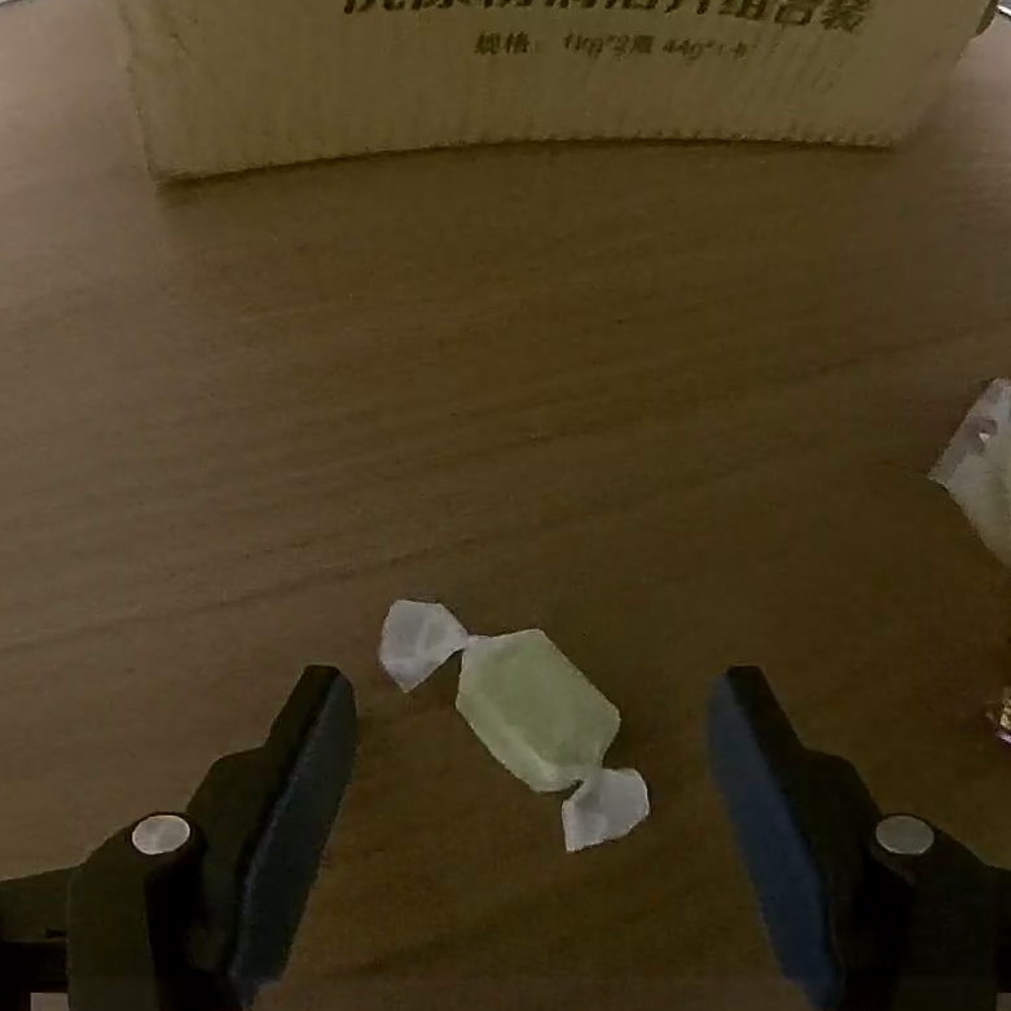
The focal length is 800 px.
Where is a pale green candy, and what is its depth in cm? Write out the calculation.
Pixel: (528, 700)
Edge pixels: (469, 643), (593, 772)
Size in pixels = √((593 − 469)² + (772 − 643)²) = 179 px
True size ≈ 2.9 cm
Depth = focal length × true size / size in pixels = 800 × 2.9 / 179 = 13.0 cm
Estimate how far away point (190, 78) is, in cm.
15.0
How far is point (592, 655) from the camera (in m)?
0.137
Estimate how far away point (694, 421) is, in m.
0.164
